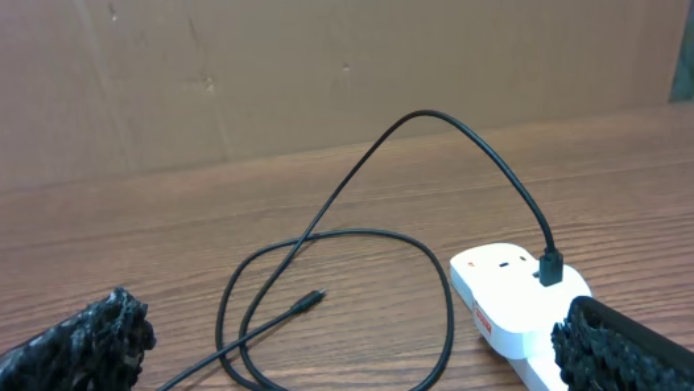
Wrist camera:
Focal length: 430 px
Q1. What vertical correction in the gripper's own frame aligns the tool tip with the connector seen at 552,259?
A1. 0.090 meters down

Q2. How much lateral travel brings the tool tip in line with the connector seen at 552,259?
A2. 0.115 meters right

